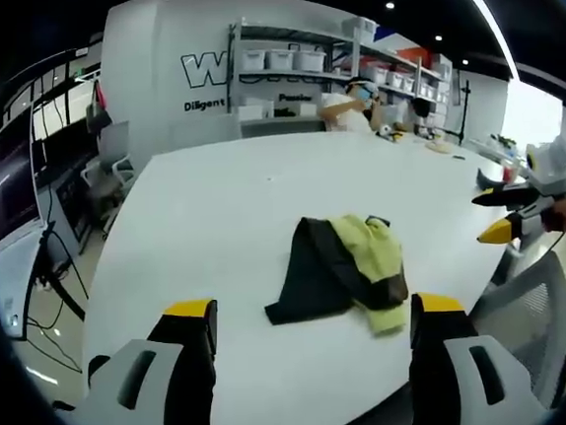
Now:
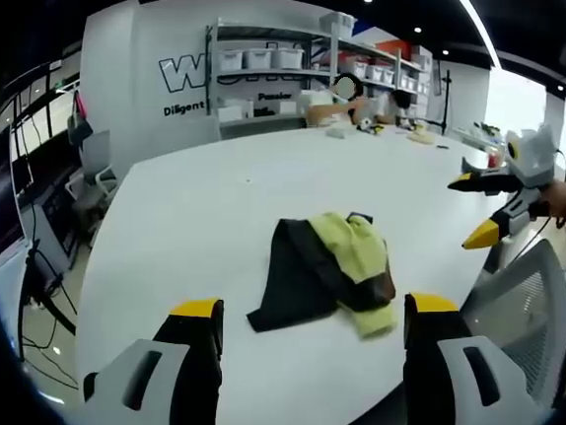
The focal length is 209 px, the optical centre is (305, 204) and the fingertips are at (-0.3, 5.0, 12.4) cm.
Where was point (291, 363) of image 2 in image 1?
[304, 356]
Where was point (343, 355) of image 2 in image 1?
[355, 352]
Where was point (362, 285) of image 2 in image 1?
[378, 285]
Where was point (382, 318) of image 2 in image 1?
[394, 317]
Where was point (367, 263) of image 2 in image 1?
[383, 264]
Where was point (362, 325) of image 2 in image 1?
[375, 324]
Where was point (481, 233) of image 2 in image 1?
[495, 228]
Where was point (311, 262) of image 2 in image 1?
[329, 261]
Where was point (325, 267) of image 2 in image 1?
[343, 266]
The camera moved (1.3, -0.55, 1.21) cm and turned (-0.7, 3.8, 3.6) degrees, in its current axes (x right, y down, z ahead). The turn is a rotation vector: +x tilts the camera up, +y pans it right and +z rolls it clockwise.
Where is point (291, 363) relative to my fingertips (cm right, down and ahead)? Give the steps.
Same point in image 1: (304, 356)
Lens distortion: too large to triangulate
Estimated depth ≈ 19.0 cm
Right of the camera ≈ -1.6 cm
Down from the camera ≈ 18.3 cm
Offset = (right, down, depth) − fingertips = (-1.6, 18.3, 19.0) − (-0.3, 5.0, 12.4) = (-1.3, 13.3, 6.6) cm
If I closed now, would that point be between the fingertips? no
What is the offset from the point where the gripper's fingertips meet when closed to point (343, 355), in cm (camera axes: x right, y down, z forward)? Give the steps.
Same point in image 1: (355, 352)
Lens distortion: too large to triangulate
Estimated depth ≈ 19.8 cm
Right of the camera ≈ 4.5 cm
Down from the camera ≈ 17.9 cm
Offset = (right, down, depth) − fingertips = (4.5, 17.9, 19.8) − (-0.3, 5.0, 12.4) = (4.8, 12.9, 7.4) cm
If I closed now, would that point be between the fingertips? no
